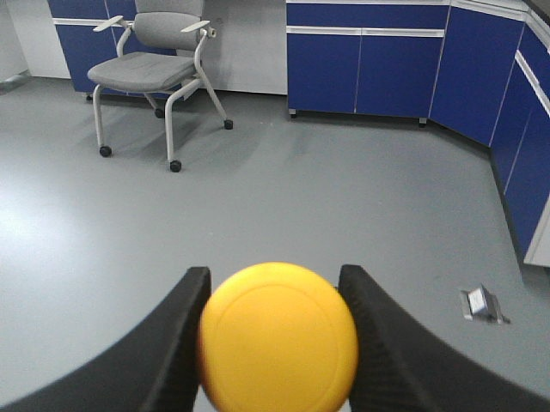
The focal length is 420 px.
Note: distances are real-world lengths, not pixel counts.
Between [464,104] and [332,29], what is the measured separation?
76.6 cm

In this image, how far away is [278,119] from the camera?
2599 millimetres

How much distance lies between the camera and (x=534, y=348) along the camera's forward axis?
48.44 inches

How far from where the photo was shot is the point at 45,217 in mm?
1852

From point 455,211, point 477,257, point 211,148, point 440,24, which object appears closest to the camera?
point 477,257

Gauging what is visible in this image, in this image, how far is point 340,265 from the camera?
1.539 m

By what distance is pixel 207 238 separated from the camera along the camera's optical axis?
66.52 inches

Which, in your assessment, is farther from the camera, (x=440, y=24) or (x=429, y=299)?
(x=440, y=24)

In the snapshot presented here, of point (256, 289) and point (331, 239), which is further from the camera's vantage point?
point (331, 239)

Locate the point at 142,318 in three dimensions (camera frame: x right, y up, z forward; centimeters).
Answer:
(-42.3, -40.7, 137.1)

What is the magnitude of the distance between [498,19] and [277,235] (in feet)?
4.326

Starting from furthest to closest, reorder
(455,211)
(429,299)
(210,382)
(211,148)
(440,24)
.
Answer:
(211,148)
(440,24)
(455,211)
(429,299)
(210,382)

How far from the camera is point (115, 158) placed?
89.57 inches

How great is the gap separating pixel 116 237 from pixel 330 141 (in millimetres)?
1221

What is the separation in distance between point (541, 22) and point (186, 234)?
150.5 centimetres

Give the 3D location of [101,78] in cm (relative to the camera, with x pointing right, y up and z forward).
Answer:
(-82.3, 54.2, 204.4)

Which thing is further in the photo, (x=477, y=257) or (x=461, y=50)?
(x=461, y=50)

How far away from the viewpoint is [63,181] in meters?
2.096

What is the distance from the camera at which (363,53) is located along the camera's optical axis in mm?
2241

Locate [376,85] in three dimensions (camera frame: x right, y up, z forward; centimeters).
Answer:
(55.9, 58.0, 232.0)

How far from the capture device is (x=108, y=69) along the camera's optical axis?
2.135 m

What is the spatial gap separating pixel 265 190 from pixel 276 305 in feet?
6.103

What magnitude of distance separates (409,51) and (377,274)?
4.137ft
